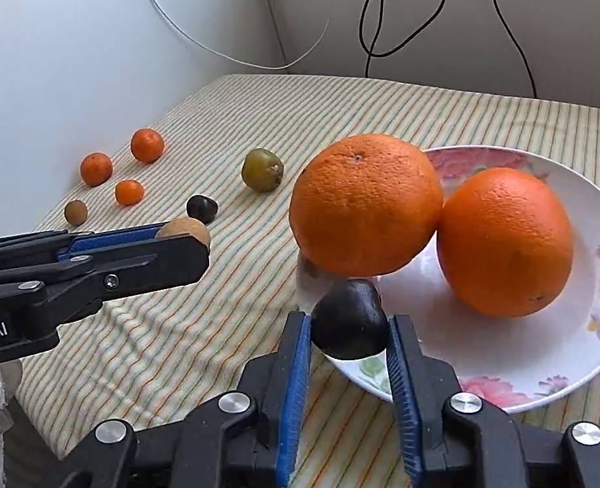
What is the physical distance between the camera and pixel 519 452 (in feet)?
0.20

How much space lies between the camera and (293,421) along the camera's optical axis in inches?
3.21

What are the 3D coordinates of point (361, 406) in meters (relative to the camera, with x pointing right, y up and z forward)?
(0.027, -0.075, 0.175)

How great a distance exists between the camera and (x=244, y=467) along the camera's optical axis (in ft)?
0.23

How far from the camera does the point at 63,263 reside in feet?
0.38

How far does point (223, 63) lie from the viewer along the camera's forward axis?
561 millimetres

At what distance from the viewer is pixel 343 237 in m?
0.17

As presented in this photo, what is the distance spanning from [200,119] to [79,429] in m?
0.36

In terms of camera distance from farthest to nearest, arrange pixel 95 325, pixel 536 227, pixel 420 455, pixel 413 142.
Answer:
pixel 413 142 > pixel 95 325 > pixel 536 227 > pixel 420 455

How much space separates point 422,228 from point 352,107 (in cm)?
24.2

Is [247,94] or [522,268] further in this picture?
[247,94]

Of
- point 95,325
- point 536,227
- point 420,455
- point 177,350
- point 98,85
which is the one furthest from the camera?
point 98,85

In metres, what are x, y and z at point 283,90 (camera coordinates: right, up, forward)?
(-0.022, 0.179, 0.452)

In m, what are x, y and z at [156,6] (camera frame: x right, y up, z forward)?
(-0.197, 0.304, 0.440)

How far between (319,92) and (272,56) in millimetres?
270

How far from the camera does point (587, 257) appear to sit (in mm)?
173

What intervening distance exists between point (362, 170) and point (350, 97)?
250mm

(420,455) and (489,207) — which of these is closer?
(420,455)

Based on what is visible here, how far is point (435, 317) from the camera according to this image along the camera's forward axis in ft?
0.63

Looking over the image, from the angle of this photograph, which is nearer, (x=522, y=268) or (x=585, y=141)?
(x=522, y=268)

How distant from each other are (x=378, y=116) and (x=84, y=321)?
0.990 feet

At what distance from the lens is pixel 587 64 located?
1.180ft

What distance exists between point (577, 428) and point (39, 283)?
0.451 feet
